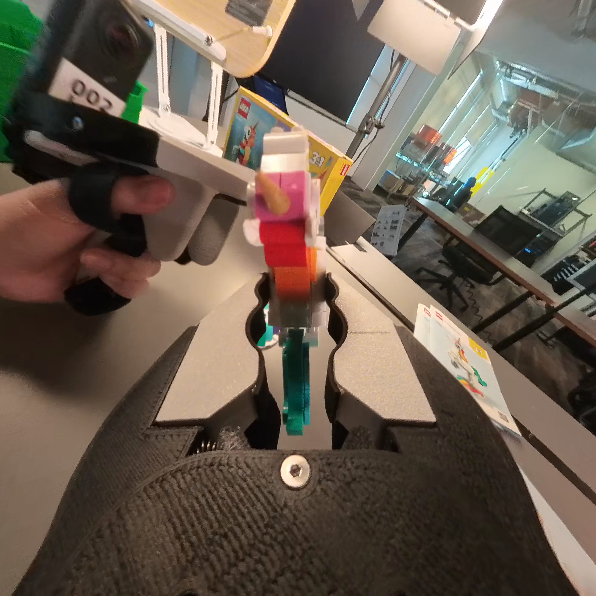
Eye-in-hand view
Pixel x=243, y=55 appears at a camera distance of 36.9 cm.
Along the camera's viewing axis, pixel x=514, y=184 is 472.0 cm out.
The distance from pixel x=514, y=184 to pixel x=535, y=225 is 87.7 cm.
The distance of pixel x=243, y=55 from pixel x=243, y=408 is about 49.5 cm.
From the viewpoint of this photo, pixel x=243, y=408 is 6.9 cm away.
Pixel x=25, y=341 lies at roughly 15.7 cm from the camera.
